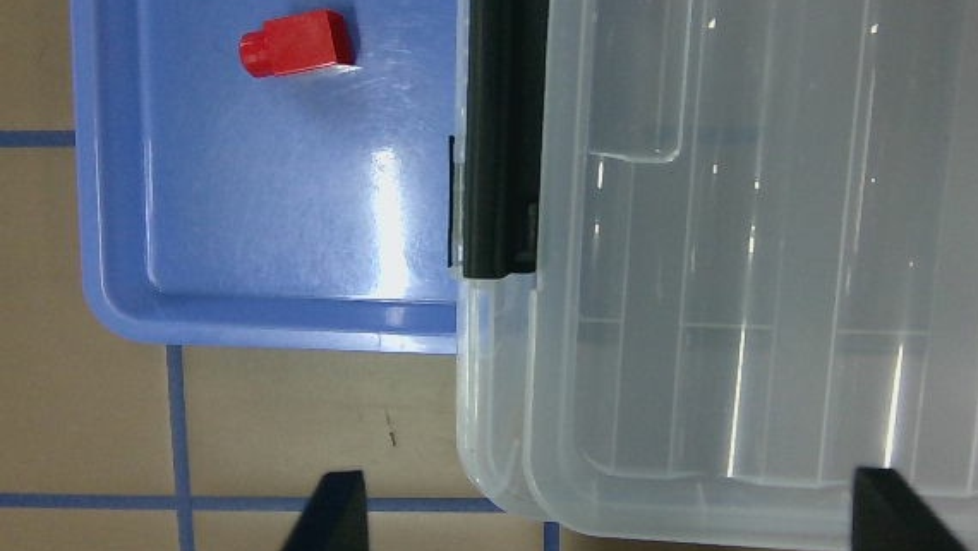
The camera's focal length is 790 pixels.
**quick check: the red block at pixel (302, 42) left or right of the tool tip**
Left.

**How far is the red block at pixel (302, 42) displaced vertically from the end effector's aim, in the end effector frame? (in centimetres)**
Up by 11.0 cm.

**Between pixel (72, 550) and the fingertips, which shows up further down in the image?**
Pixel (72, 550).

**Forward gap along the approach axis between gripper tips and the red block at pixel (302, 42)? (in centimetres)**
29.9 cm.

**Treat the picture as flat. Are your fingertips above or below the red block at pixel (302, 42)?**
Below.

